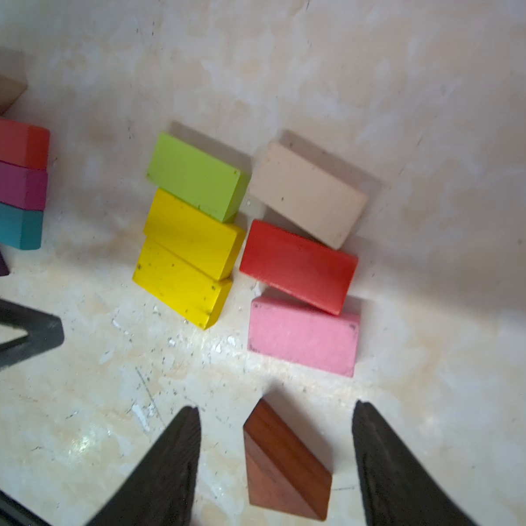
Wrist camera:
how long the red block at column 301, row 267 in real life -> It's about 6.1 cm long.
open gripper how much for the green block at column 187, row 172? -> 3.0 cm or so.
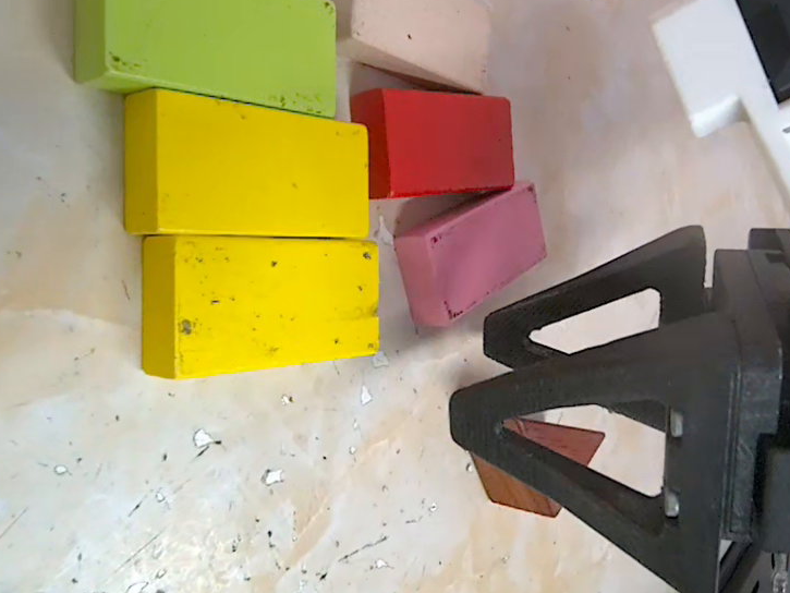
how long the short yellow block at column 247, row 304 in real life -> It's about 6.0 cm long.
open gripper how much for the short yellow block at column 247, row 304? -> 3.0 cm or so.
